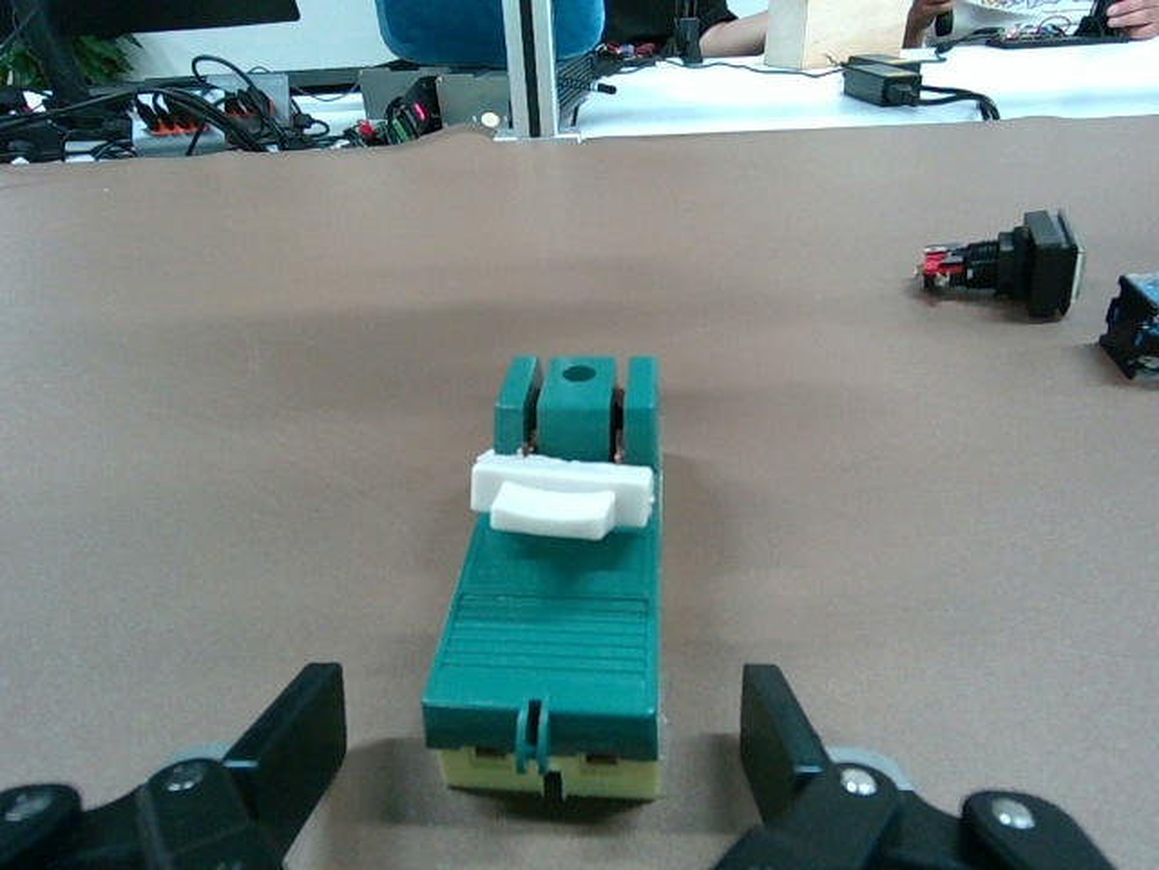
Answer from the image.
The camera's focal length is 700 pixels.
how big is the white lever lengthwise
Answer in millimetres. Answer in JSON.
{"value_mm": 41}
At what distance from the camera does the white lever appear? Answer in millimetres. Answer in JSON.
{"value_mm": 154}
